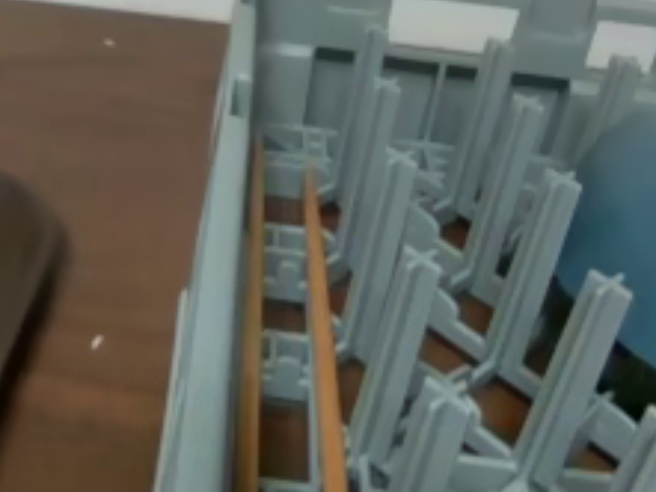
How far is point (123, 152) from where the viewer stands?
460 mm

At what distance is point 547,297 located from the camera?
36.8 centimetres

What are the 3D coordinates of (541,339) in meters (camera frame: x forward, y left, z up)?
(0.368, -0.076, -0.033)

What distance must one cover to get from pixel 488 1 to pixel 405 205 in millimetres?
146

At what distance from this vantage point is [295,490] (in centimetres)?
29.2

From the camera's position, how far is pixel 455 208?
44.7cm

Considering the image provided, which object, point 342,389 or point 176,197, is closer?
point 342,389

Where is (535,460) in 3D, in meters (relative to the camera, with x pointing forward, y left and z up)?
(0.315, -0.063, -0.065)

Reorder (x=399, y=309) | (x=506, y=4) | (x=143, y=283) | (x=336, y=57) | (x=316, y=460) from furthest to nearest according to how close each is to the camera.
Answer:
1. (x=336, y=57)
2. (x=506, y=4)
3. (x=143, y=283)
4. (x=316, y=460)
5. (x=399, y=309)

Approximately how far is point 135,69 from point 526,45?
0.223 m

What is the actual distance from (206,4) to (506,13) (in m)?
0.186

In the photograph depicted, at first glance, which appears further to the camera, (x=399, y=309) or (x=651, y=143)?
(x=651, y=143)

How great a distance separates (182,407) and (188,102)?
1.076ft

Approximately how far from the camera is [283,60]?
1.488 ft

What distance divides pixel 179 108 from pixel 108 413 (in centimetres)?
21.9

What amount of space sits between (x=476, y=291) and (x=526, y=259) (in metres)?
0.072

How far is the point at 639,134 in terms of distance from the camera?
1.167ft

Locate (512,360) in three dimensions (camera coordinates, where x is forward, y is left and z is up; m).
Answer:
(0.357, -0.064, -0.039)

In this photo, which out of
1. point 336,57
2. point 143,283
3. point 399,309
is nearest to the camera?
point 399,309

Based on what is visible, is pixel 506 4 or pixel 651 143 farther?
pixel 506 4

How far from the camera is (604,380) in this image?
1.131ft

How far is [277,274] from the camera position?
383 millimetres

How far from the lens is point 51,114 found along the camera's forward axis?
0.476 m
